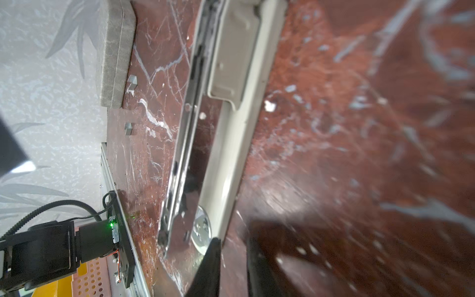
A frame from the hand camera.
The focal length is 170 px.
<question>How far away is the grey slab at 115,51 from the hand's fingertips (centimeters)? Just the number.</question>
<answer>29.3</answer>
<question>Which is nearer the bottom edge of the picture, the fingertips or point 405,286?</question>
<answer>point 405,286</answer>
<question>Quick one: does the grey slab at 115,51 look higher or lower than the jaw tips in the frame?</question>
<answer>higher</answer>
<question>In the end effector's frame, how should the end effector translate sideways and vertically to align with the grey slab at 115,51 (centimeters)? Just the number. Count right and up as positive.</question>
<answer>-16.6, 9.8</answer>
